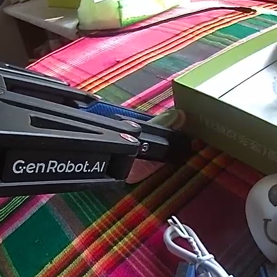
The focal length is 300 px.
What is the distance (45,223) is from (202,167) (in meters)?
0.095

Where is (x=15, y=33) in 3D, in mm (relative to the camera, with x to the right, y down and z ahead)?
(-471, -394, 1008)

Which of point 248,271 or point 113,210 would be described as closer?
point 248,271

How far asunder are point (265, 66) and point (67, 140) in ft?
0.655

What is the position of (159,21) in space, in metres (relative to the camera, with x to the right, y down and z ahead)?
(0.019, -0.146, 0.360)

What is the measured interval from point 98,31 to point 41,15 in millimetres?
288

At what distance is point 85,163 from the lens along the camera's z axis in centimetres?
9.5

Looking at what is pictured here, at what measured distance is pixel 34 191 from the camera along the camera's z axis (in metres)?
0.082

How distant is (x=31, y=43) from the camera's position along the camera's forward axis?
103.7cm

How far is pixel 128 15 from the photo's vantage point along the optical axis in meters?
0.355

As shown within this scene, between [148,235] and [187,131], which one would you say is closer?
[148,235]

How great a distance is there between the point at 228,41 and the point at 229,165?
0.177 m

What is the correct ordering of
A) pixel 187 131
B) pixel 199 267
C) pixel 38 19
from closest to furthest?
1. pixel 199 267
2. pixel 187 131
3. pixel 38 19

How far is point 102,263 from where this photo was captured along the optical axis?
0.135 m

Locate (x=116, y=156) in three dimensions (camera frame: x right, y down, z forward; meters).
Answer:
(-0.008, 0.006, 0.106)

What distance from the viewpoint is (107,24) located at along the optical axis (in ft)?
1.206

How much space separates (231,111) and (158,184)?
0.184 ft

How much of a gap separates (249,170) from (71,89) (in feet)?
0.351

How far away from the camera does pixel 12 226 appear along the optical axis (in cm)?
16.8

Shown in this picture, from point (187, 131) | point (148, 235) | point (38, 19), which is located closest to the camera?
point (148, 235)

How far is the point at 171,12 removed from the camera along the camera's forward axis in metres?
0.391

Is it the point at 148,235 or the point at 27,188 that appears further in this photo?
the point at 148,235

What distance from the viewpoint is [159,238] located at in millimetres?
139
